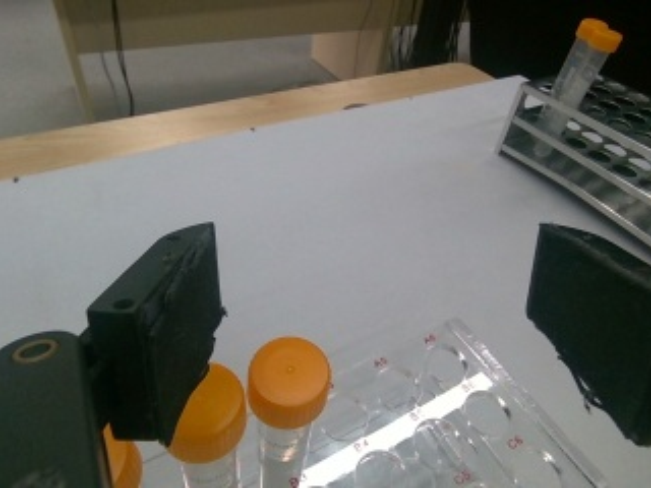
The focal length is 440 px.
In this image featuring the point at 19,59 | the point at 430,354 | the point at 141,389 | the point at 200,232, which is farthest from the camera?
the point at 19,59

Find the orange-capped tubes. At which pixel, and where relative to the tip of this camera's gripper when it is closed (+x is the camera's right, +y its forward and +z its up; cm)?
(289, 383), offset (-1.9, -0.4, -3.2)

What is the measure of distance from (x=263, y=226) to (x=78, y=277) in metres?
0.126

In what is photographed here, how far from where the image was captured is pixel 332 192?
0.368 metres

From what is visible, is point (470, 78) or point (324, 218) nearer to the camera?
point (324, 218)

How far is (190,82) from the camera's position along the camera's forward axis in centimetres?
203.6

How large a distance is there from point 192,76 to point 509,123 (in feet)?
6.442

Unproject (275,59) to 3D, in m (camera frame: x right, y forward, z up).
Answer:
(-0.261, 2.320, 0.968)

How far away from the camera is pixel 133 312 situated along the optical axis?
0.063m

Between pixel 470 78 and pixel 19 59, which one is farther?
pixel 19 59

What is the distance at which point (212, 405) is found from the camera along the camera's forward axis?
10.1cm

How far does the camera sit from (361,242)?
12.85 inches

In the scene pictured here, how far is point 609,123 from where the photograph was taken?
350 millimetres

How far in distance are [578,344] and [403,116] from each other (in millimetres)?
425

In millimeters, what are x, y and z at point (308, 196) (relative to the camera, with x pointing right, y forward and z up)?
(-14, 360, 39)

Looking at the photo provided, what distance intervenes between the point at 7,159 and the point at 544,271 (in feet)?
1.474

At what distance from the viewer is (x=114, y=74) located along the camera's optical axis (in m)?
1.460

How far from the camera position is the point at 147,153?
1.255 feet
